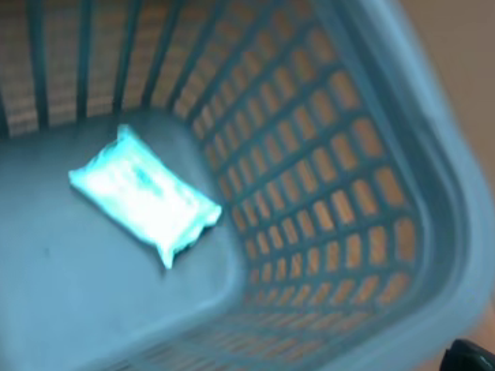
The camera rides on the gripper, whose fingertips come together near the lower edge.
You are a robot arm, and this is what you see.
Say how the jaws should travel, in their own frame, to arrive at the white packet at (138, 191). The gripper should go 7.4 cm to the left, 9.5 cm down and 31.2 cm forward.
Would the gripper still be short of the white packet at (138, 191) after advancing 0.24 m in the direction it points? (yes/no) yes
